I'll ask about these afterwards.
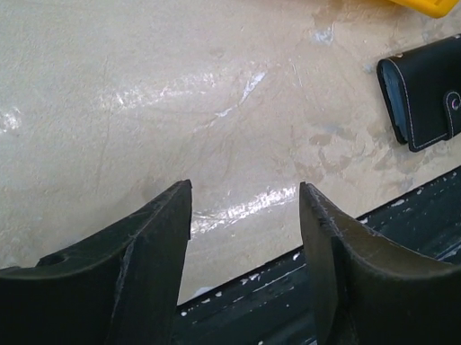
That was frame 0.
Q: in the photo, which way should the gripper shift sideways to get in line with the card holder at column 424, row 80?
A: right
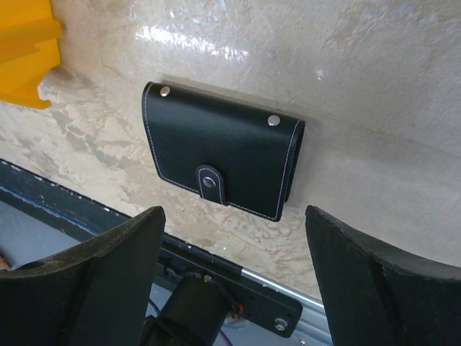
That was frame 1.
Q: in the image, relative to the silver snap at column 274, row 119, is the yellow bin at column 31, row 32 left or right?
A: left
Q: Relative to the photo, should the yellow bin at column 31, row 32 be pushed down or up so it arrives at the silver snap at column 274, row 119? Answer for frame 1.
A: down
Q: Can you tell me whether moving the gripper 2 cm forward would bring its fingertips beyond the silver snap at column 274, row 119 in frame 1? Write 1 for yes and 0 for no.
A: 0
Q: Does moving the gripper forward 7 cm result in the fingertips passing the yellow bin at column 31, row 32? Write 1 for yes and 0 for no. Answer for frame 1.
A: 0
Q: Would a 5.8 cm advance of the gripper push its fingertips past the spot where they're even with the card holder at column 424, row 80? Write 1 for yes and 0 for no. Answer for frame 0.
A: 0
